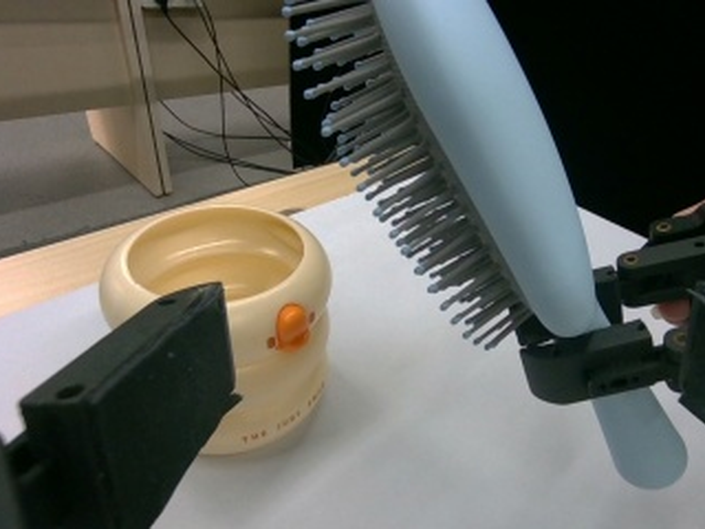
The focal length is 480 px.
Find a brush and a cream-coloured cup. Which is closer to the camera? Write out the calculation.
Brush: pixel (521, 250), depth ≈ 11.5 cm
Cream-coloured cup: pixel (241, 247), depth ≈ 26.7 cm
Comparison: 11.5 < 26.7
Answer: brush
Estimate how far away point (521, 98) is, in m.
0.112
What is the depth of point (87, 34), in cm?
131.6
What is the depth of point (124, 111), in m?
1.637
